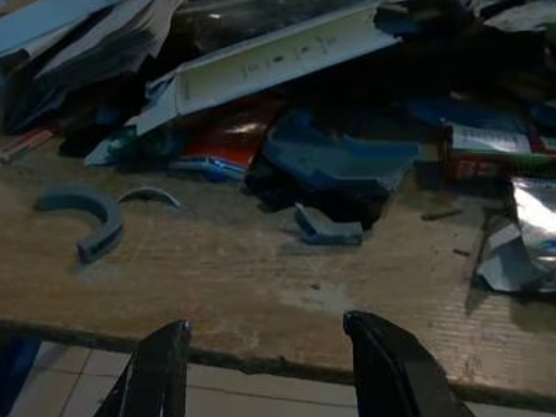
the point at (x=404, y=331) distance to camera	10.1 cm
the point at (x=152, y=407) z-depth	7.8 cm
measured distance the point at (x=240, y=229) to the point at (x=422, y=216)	9.4 cm
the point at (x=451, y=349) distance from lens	23.8 cm
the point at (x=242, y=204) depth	32.5 cm
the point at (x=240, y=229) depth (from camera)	30.6 cm
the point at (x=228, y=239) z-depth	29.8 cm
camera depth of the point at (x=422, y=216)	31.5 cm
